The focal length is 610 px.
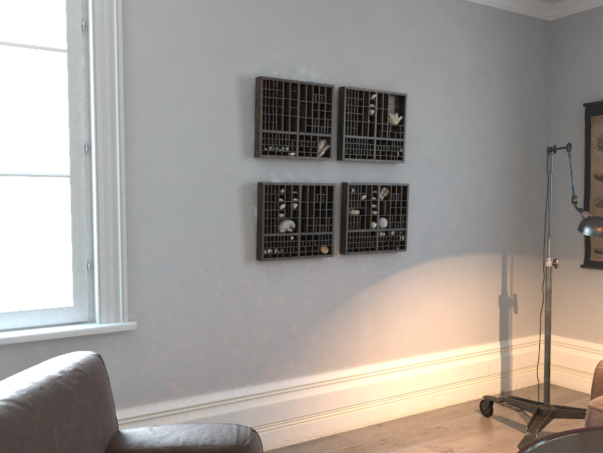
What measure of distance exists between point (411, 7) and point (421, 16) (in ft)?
0.31

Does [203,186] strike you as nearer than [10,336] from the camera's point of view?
No

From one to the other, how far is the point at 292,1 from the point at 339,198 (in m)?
1.11

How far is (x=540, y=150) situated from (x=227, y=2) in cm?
260

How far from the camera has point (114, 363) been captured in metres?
2.87

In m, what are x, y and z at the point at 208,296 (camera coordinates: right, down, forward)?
(-0.48, 0.36, 3.12)

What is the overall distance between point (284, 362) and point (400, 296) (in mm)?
900

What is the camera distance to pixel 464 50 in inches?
160

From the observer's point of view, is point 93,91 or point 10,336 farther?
point 93,91

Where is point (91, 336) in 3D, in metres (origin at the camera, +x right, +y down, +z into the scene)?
(-0.97, 0.51, 2.81)

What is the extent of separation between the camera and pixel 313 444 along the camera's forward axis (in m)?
3.38

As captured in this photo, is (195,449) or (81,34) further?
(81,34)

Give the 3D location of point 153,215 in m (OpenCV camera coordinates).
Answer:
(-0.71, -0.05, 2.96)

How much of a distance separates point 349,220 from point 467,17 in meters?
1.66

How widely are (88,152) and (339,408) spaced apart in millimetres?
1984

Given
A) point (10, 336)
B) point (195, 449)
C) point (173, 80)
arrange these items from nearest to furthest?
1. point (195, 449)
2. point (10, 336)
3. point (173, 80)

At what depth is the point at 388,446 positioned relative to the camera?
11.0 ft

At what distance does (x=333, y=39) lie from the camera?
3.50 meters

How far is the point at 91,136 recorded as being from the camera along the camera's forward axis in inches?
111

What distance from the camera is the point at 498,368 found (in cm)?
428

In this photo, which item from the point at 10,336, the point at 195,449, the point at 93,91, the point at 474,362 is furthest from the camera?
the point at 474,362

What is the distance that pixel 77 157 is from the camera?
2794 mm

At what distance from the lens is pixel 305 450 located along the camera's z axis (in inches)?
129
